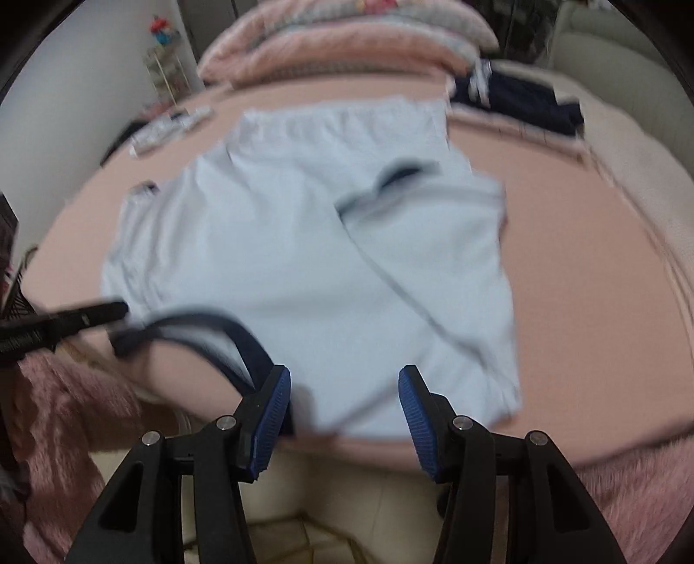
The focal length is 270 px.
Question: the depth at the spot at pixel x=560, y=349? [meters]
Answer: 0.13 meters

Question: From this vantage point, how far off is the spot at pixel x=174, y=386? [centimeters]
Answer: 15 centimeters

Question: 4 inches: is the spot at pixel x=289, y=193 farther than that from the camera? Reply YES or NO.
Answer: YES

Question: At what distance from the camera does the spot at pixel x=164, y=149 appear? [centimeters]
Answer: 46 centimeters

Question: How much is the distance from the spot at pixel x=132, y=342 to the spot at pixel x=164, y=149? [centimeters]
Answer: 55 centimeters

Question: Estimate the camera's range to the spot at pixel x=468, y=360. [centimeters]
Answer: 13 centimeters

